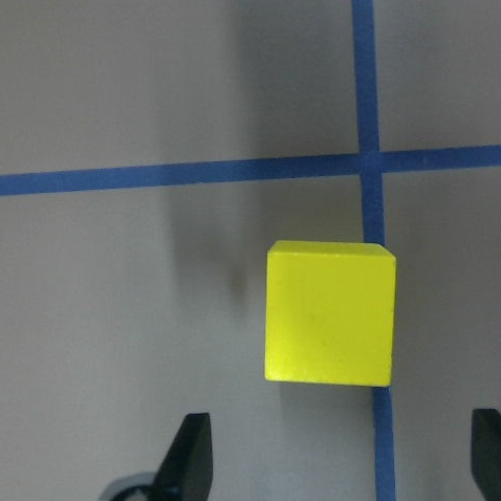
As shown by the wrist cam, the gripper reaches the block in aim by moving up.
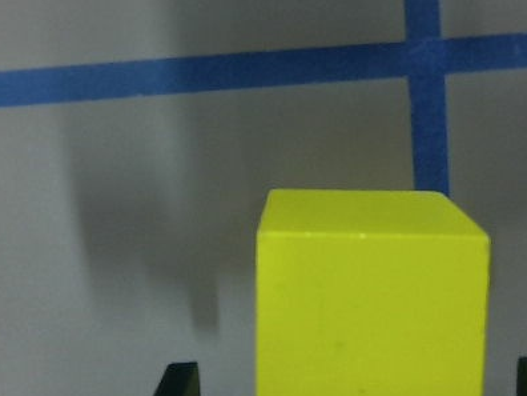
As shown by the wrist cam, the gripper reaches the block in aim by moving up.
